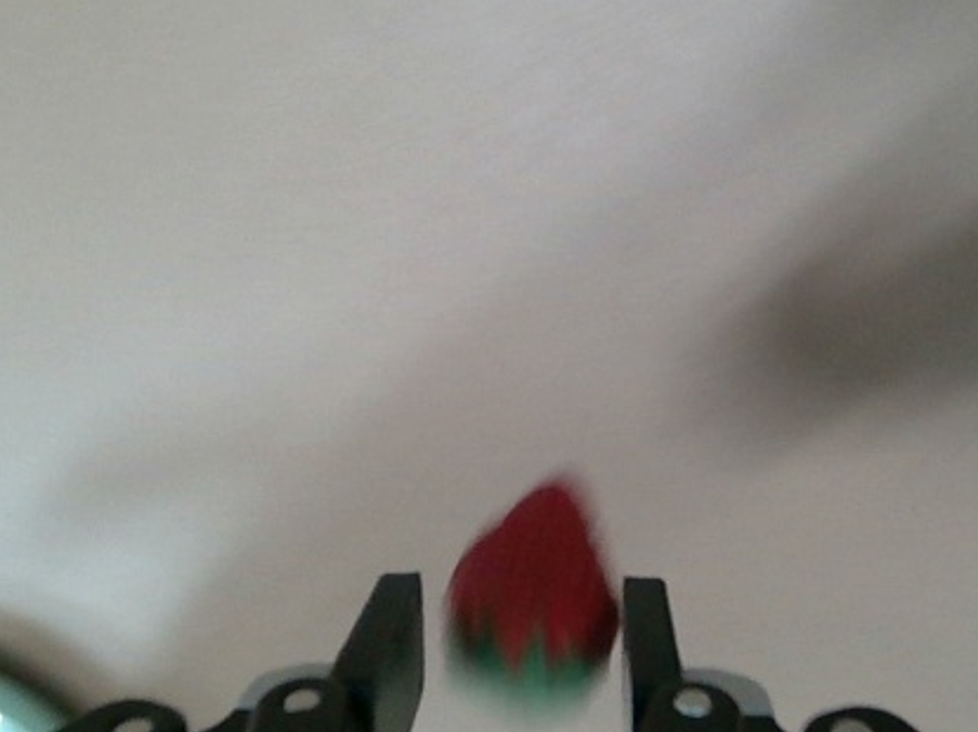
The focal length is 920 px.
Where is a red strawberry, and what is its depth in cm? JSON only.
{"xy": [527, 586], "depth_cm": 15.0}
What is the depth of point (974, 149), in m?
0.198
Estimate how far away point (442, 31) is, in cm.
22.9
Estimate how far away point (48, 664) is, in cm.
42.4
